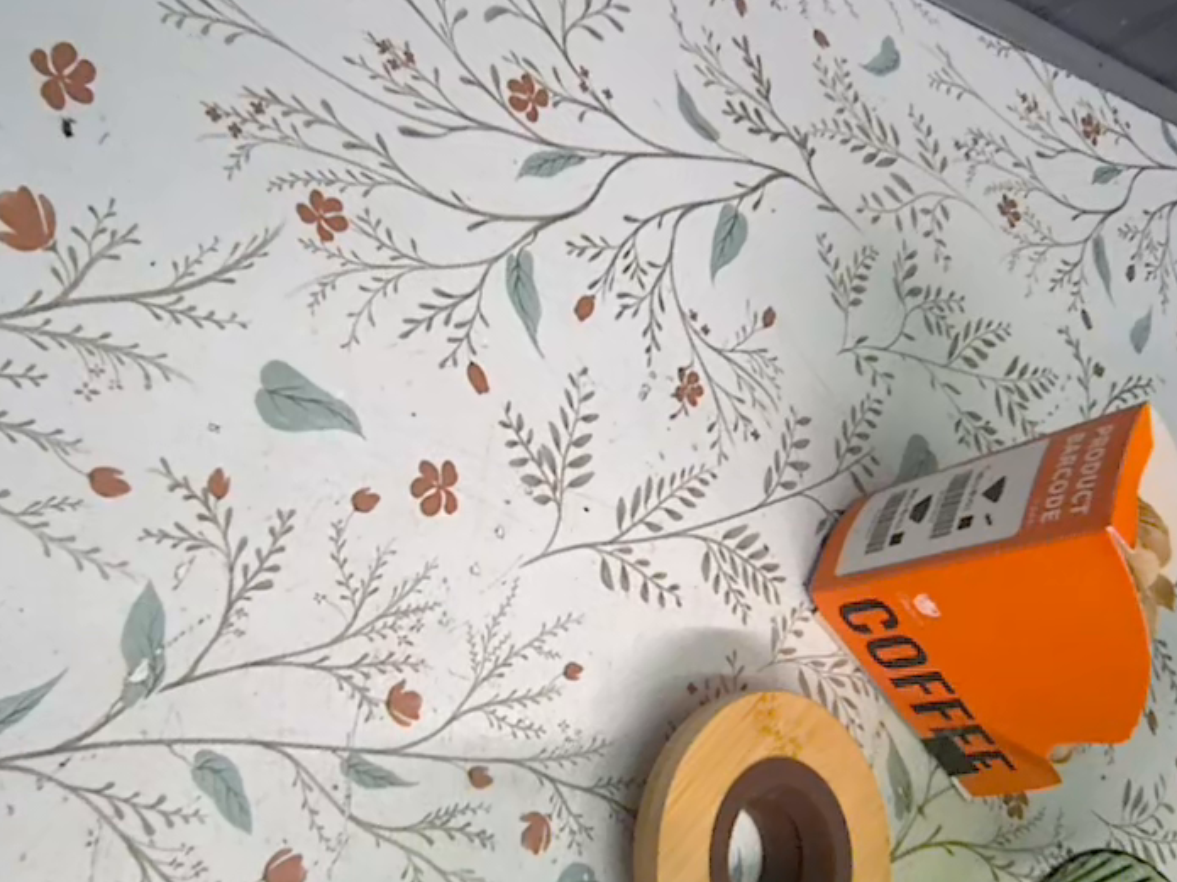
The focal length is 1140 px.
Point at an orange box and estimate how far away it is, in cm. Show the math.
Location: (993, 576)
Opposite edges: (975, 459), (1069, 746)
Size in the image = sqrt((1069 - 975)^2 + (746 - 459)^2) = 302 px
True size ≈ 9.7 cm
Depth = focal length * true size / size in the image = 1140 * 9.7 / 302 = 36.6 cm
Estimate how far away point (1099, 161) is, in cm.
57.6
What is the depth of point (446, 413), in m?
0.35
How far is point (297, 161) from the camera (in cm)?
33.2
